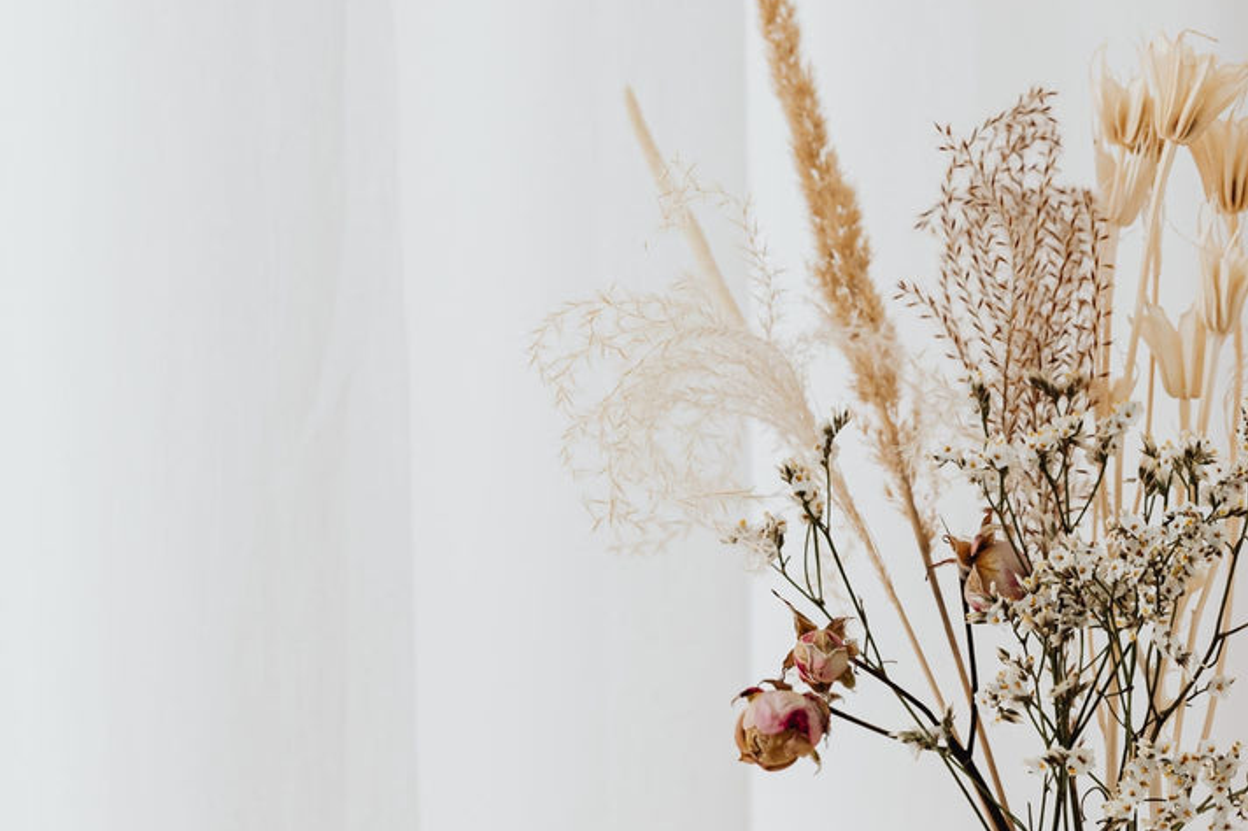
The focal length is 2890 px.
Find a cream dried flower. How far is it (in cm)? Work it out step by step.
Location: (1191, 88)
Endpoints: (1152, 116), (1243, 62)
Size in pixels = sqrt((1243 - 1152)^2 + (116 - 62)^2) = 106 px
Actual size ≈ 3.3 cm
Depth = focal length * actual size / size in pixels = 2890 * 3.3 / 106 = 90.0 cm
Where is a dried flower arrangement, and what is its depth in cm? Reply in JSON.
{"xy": [991, 446], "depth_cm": 89.7}
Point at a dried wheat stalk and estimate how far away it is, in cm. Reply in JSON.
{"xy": [845, 272], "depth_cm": 94.1}
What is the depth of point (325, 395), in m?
1.074
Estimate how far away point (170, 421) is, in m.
1.046
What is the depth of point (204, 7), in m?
1.051
